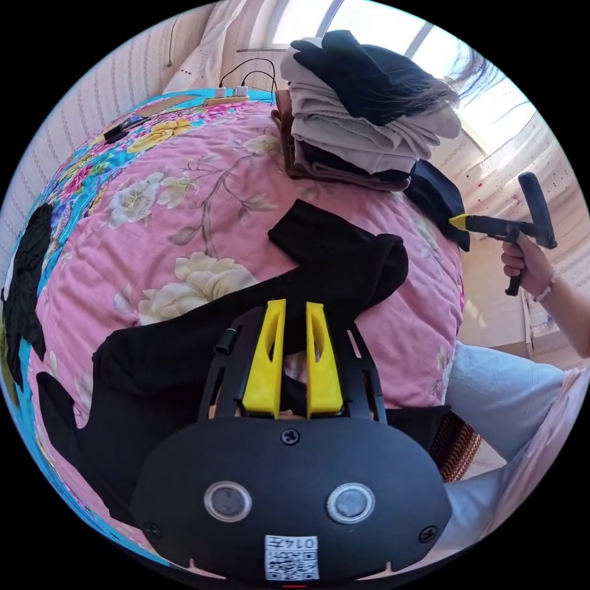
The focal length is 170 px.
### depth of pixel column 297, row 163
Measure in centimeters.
Somewhere near 26.7 centimeters.

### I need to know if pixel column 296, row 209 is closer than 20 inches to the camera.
yes

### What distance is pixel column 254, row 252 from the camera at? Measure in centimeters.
I'd estimate 22.0 centimeters.

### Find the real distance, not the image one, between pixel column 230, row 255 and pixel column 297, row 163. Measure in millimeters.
About 227 millimeters apart.

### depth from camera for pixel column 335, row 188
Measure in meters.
Roughly 0.293 meters.

